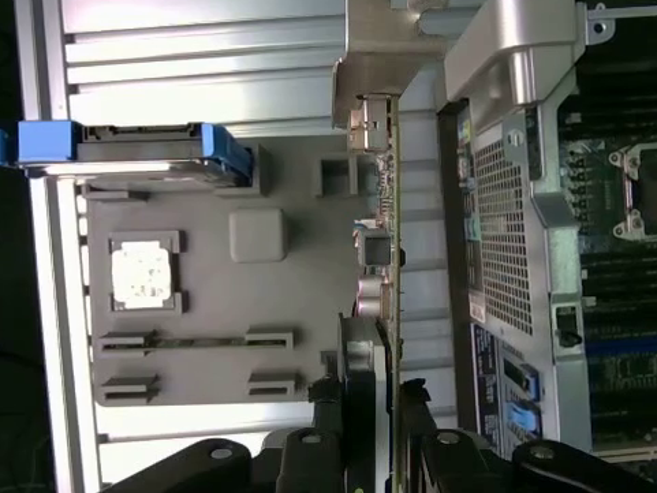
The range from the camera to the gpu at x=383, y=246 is 153 millimeters.
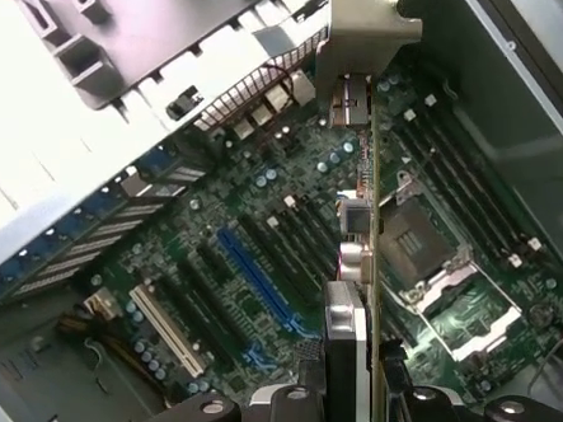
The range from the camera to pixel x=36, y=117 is 433 millimeters.
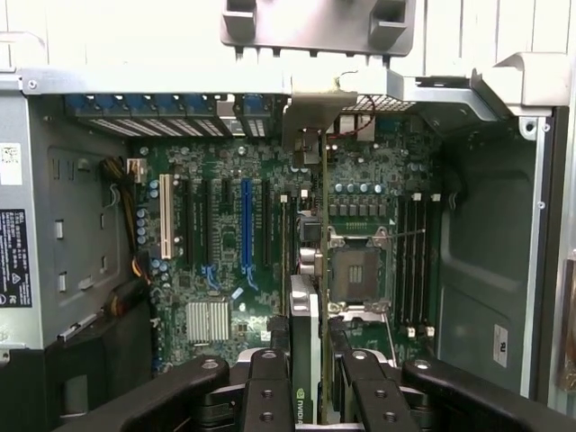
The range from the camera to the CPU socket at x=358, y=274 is 377 millimeters.
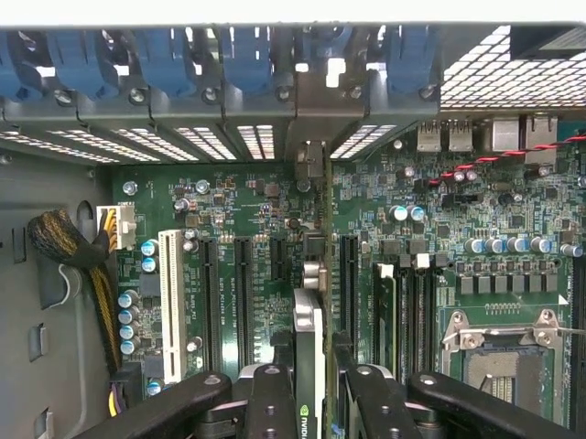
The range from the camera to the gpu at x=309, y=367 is 132 millimeters.
